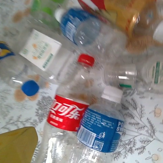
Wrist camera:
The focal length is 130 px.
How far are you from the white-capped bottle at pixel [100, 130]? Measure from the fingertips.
0.085 m.

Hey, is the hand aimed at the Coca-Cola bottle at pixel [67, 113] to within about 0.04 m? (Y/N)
N.

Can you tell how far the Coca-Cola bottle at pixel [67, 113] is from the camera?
0.200 m.

